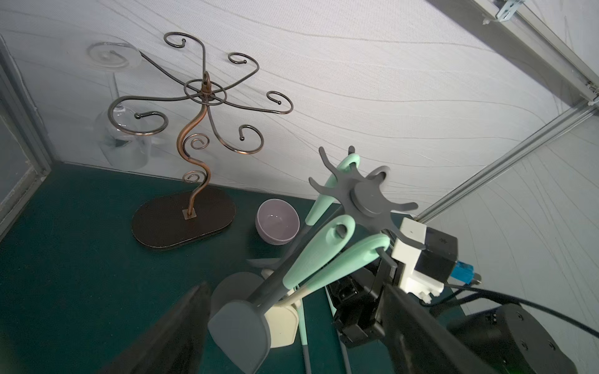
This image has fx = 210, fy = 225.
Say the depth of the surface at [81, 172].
47.0 centimeters

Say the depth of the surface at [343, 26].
35.8 centimeters

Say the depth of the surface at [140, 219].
44.1 centimeters

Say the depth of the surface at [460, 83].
46.6 centimeters

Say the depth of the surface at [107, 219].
43.3 centimeters

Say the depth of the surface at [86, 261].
38.1 centimeters

